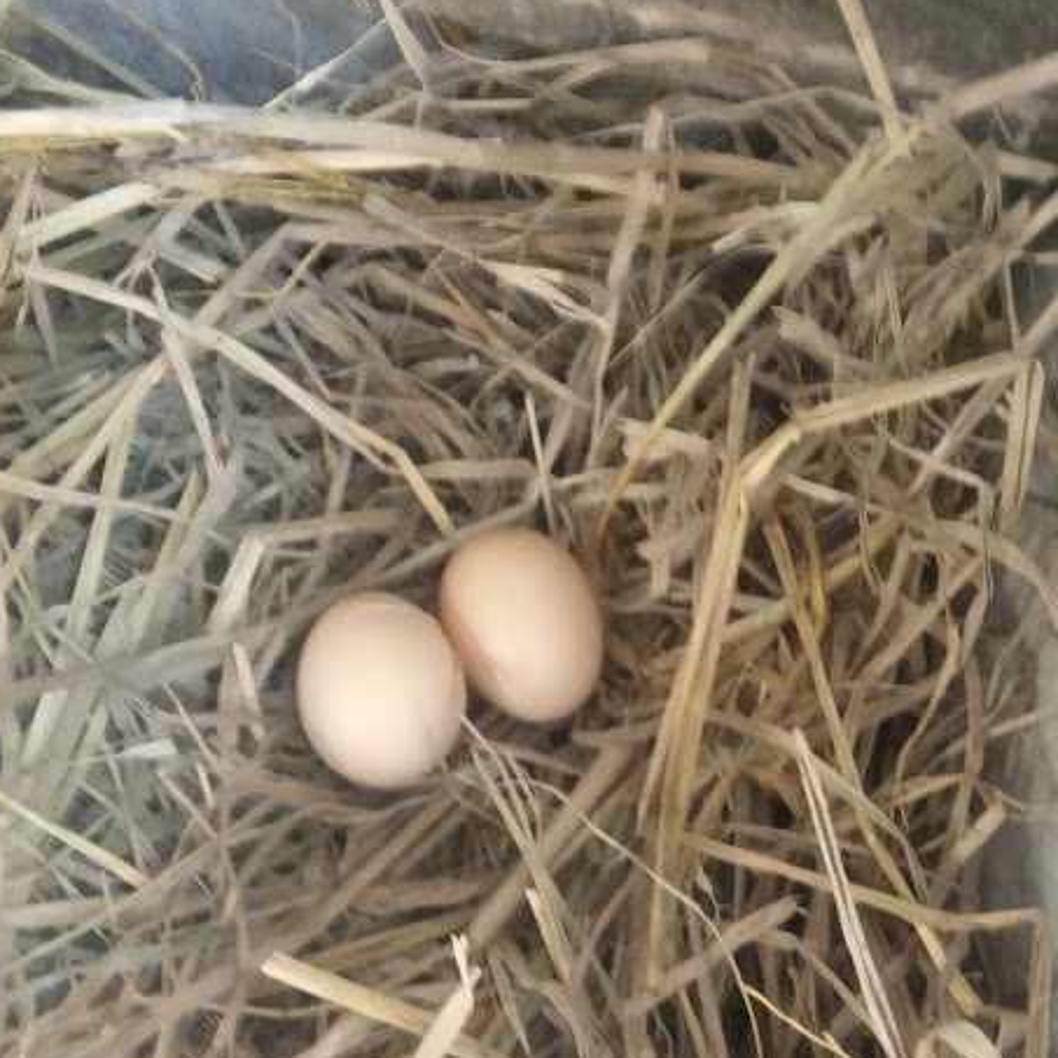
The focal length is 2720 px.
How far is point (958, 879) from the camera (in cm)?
70.0
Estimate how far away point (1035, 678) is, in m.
0.698
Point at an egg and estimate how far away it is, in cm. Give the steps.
Location: (379, 690)
Edge pixels: (363, 594), (398, 788)
Size in pixels = √((398 − 363)² + (788 − 594)²) = 197 px
Real size ≈ 5.0 cm
Depth = focal length × real size ÷ size in pixels = 2720 × 5.0 ÷ 197 = 69.0 cm
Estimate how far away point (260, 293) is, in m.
0.716
